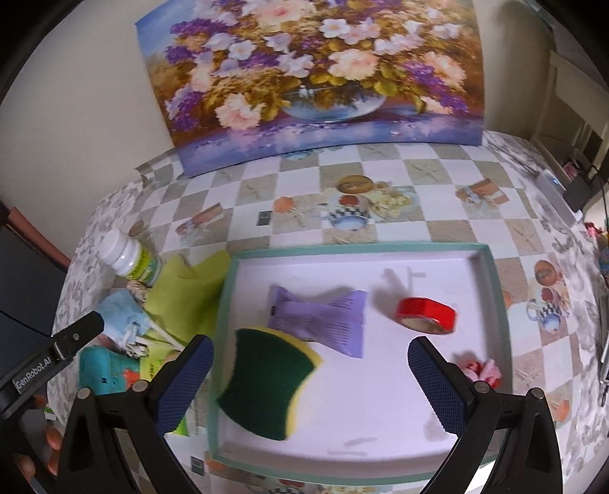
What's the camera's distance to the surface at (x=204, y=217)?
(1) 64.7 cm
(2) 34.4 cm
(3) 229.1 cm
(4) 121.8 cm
(2)
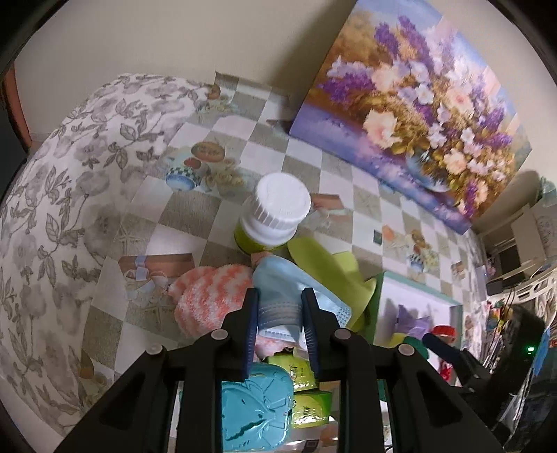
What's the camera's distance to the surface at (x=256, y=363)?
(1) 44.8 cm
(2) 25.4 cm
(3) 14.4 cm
(3)
